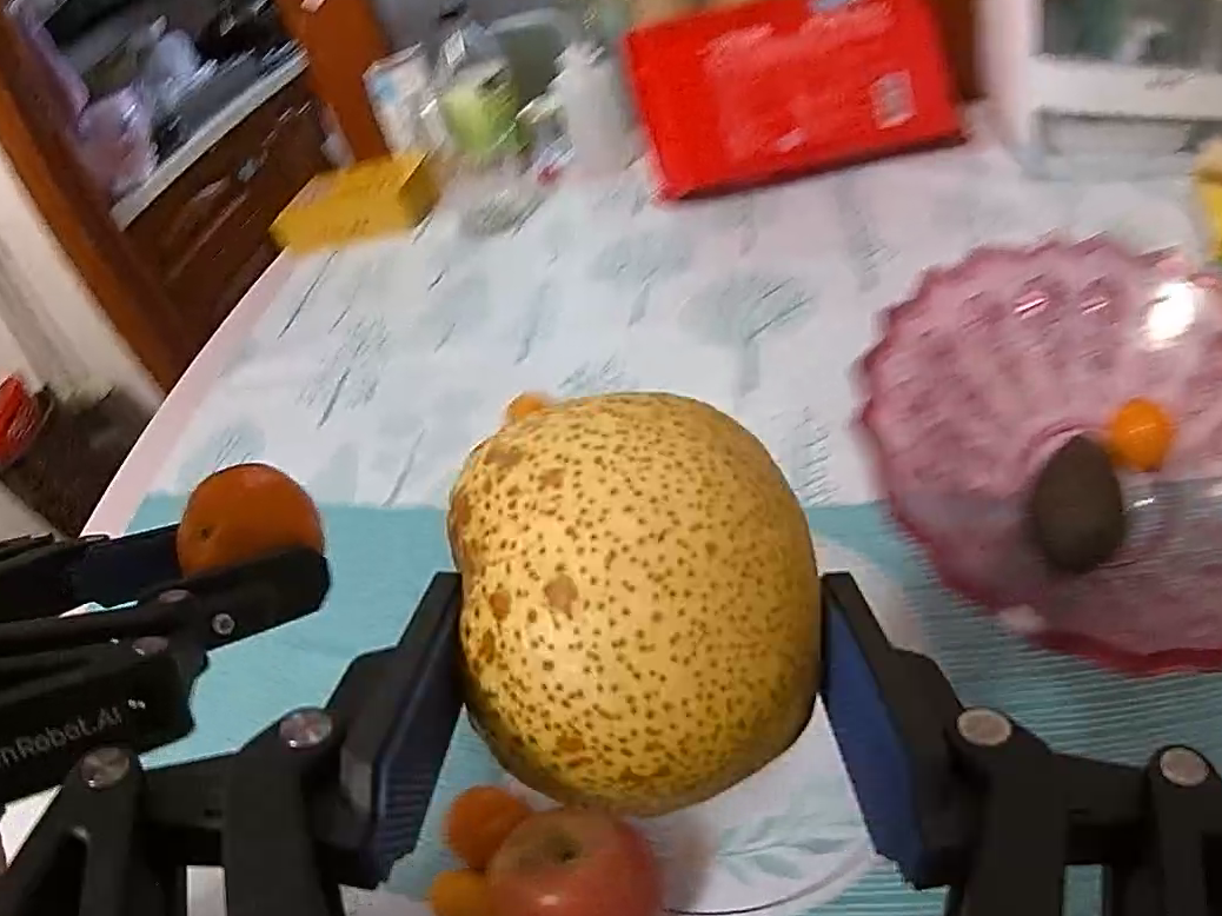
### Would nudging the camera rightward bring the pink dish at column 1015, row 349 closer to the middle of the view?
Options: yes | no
yes

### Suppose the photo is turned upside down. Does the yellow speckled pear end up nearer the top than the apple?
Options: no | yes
no

